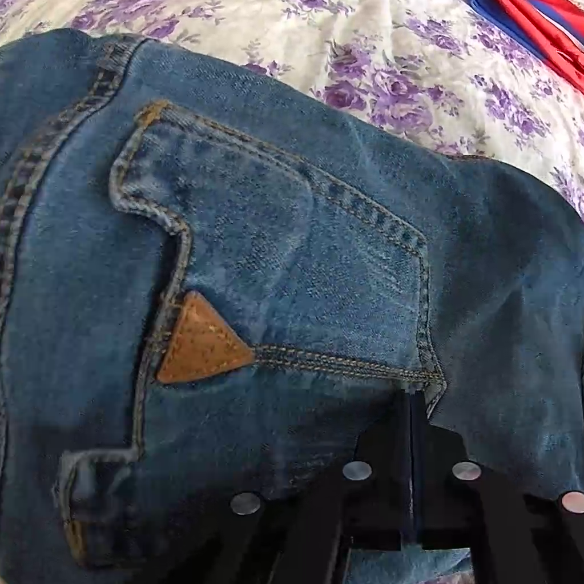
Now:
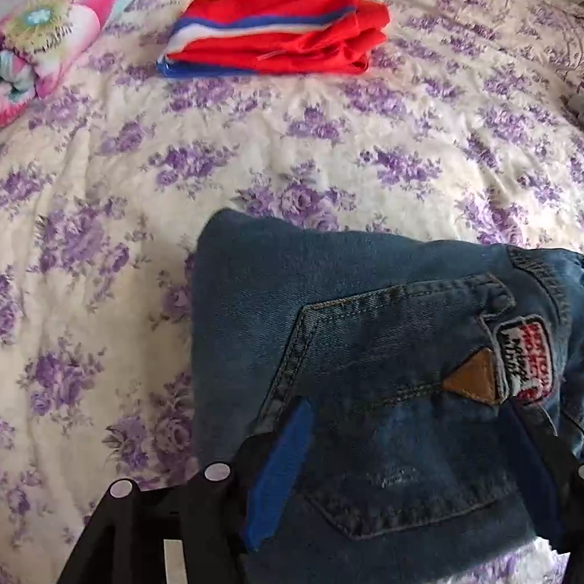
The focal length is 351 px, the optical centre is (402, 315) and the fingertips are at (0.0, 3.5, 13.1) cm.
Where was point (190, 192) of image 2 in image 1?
[517, 141]
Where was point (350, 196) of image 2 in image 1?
out of view
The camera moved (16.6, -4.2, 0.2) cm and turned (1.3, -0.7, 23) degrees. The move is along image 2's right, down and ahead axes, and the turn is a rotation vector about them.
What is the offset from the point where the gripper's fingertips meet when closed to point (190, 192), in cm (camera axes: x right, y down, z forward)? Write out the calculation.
Same point in image 1: (517, 141)
Lens distortion: too large to triangulate
Depth ≈ 18.9 cm
Right of the camera ≈ -13.9 cm
Down from the camera ≈ -8.1 cm
From the fingertips = (right, down, depth) - fingertips = (-13.9, -8.1, 18.9) - (0.0, 3.5, 13.1) = (-13.9, -11.6, 5.8) cm
If I closed now, would that point be between the fingertips? no
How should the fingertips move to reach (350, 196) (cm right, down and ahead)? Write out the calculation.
Same point in image 1: out of view, so can't triangulate
Depth ≈ 22.9 cm
Right of the camera ≈ -3.6 cm
Down from the camera ≈ -8.2 cm
From the fingertips = (right, down, depth) - fingertips = (-3.6, -8.2, 22.9) - (0.0, 3.5, 13.1) = (-3.6, -11.7, 9.8) cm
If I closed now, would that point be between the fingertips? no
